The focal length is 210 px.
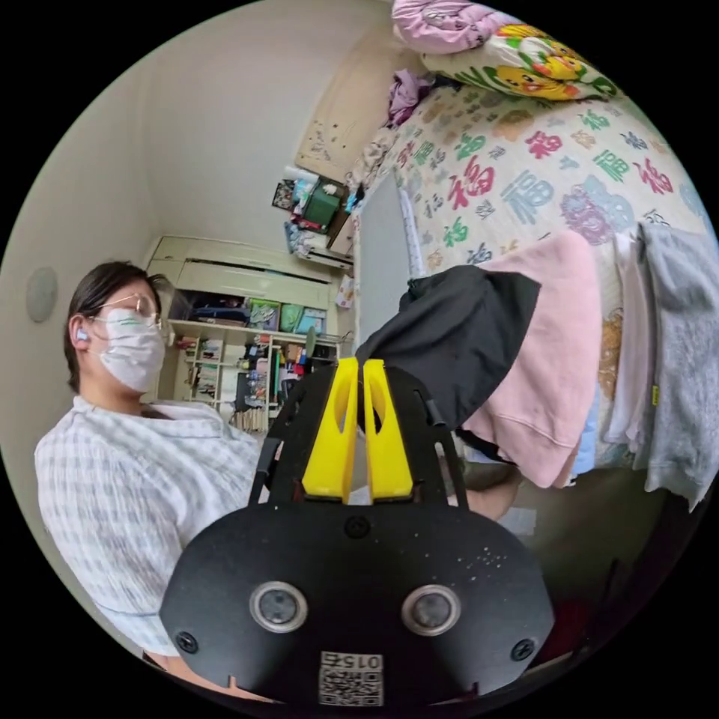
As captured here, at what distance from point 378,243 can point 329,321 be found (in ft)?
6.070

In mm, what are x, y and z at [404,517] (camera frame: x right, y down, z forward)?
(11, 40, 46)

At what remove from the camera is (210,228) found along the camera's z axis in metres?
1.866

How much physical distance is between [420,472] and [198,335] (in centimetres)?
307.2

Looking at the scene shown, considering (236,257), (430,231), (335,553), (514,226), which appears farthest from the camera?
(236,257)

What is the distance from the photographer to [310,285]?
2.671m

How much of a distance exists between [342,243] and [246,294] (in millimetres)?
1369

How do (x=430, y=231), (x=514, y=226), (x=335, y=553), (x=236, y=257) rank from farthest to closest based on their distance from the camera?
(x=236, y=257) > (x=430, y=231) > (x=514, y=226) > (x=335, y=553)

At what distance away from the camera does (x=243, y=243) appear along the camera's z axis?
223.3 centimetres

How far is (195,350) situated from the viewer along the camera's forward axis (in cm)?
227.9

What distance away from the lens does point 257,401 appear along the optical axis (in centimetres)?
232.2

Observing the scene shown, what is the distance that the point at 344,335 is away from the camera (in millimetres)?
2505

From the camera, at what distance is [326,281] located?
9.046 ft

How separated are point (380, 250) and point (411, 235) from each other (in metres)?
0.249

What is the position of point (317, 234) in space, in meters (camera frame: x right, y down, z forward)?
(-0.452, -1.324, 1.878)

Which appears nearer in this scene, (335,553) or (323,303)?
(335,553)

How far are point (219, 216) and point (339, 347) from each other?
7.189ft

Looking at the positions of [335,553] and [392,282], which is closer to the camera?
[335,553]

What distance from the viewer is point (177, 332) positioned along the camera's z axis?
2.060 meters

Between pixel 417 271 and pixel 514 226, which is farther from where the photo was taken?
pixel 417 271

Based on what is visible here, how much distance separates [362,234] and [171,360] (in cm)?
279.7

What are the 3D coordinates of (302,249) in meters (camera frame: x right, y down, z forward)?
(-0.602, -1.176, 1.930)

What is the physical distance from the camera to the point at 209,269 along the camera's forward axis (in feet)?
6.878
